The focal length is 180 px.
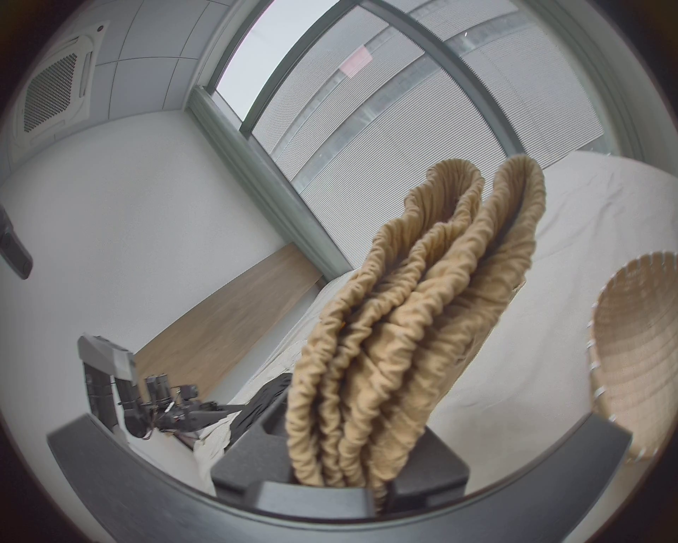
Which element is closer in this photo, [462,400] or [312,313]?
[462,400]

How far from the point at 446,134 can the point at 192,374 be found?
1908 millimetres

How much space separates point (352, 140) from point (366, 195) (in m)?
0.39

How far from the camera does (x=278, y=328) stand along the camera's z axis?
116.5cm

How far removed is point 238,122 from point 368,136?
1.25m

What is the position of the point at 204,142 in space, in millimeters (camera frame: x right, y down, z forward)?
(-1270, -1228, 1267)

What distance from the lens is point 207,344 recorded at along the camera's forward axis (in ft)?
2.66

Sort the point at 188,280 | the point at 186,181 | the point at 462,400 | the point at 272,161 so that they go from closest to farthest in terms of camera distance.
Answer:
the point at 462,400 < the point at 188,280 < the point at 186,181 < the point at 272,161

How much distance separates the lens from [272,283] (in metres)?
1.24

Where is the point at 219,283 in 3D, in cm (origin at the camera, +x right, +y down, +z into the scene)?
(-76.3, 7.3, 105.1)

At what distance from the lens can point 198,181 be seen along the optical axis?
1144 millimetres

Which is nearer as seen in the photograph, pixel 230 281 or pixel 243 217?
pixel 230 281

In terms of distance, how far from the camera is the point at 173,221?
0.94 meters

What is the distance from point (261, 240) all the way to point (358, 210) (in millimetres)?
803

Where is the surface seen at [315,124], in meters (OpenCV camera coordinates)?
(-0.166, -1.071, 1.106)

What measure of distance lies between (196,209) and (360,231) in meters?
1.24

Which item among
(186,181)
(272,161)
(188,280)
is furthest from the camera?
(272,161)

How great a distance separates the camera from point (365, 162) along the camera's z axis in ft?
3.66

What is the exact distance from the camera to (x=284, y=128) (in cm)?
120.8

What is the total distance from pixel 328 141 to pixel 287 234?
0.81m

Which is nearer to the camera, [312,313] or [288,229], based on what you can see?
[312,313]

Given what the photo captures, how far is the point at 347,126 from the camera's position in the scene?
1.03 meters

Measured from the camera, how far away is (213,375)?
0.76 m
